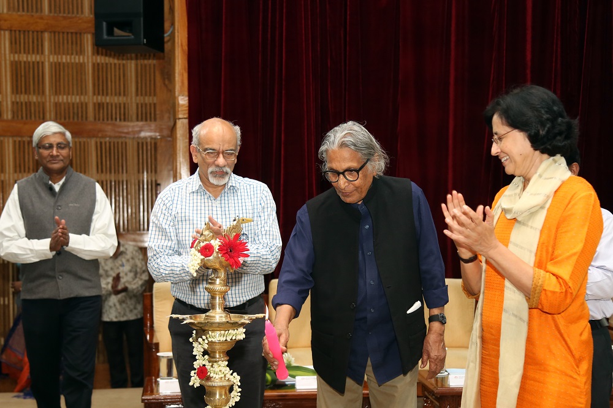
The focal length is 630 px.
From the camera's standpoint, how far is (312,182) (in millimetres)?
4621

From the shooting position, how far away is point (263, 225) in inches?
105

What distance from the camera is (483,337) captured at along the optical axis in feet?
6.57

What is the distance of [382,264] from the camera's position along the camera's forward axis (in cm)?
219

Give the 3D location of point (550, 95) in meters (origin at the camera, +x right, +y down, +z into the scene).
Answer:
(0.73, -0.32, 1.87)

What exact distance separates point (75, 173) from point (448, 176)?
8.66 ft

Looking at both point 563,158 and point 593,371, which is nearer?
point 563,158

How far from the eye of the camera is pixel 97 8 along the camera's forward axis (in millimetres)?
4500

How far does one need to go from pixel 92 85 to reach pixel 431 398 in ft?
11.8

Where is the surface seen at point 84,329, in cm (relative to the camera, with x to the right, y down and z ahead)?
(-119, 67, 336)

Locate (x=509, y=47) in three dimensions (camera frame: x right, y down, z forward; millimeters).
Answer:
(1532, -1181, 4727)

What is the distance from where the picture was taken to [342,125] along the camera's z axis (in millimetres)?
2281

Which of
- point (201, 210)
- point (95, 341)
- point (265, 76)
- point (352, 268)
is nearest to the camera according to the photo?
point (352, 268)

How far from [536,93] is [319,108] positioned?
9.26 feet

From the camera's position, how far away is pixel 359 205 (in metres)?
2.30

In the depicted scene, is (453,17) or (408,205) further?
(453,17)

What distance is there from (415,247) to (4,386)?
13.2 ft

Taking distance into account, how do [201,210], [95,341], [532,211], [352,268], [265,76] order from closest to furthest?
[532,211] < [352,268] < [201,210] < [95,341] < [265,76]

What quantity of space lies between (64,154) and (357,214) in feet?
6.53

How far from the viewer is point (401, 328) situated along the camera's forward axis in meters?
2.17

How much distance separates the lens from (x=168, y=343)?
3998mm

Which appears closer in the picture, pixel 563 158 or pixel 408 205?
pixel 563 158

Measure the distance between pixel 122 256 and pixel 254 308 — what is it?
8.53 ft
